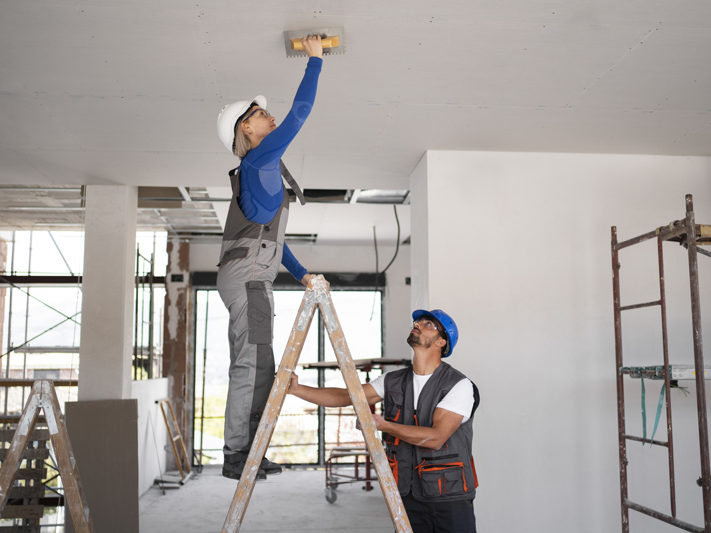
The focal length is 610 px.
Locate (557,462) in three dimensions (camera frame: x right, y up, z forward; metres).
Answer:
(1.35, -1.31, 4.11)

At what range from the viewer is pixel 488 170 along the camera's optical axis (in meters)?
4.37

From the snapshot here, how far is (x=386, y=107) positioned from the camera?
3.59 metres

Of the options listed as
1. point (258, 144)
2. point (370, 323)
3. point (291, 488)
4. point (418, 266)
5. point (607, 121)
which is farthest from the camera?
point (370, 323)

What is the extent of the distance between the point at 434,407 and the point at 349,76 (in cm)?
174

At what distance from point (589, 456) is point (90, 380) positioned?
3733 millimetres

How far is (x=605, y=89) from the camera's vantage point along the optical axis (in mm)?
3381

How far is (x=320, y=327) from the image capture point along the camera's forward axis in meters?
8.74

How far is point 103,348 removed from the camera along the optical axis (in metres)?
4.82

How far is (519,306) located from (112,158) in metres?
3.08

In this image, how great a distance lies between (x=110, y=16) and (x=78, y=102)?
3.29 feet

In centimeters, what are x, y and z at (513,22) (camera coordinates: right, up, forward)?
(70, 108, 271)

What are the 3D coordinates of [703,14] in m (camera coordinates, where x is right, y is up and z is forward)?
(1.49, 1.08, 2.64)

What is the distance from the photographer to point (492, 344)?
4.18m

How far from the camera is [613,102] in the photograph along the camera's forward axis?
356 cm

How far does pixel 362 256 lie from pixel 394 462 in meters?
6.45

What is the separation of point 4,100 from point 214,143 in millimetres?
1242

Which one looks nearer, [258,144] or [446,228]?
[258,144]

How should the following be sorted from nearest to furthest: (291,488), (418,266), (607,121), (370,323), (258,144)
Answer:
(258,144)
(607,121)
(418,266)
(291,488)
(370,323)

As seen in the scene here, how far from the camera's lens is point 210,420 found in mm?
8475

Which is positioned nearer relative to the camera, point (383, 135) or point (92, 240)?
point (383, 135)

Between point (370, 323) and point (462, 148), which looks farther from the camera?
point (370, 323)

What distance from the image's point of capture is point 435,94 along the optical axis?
3.43 m
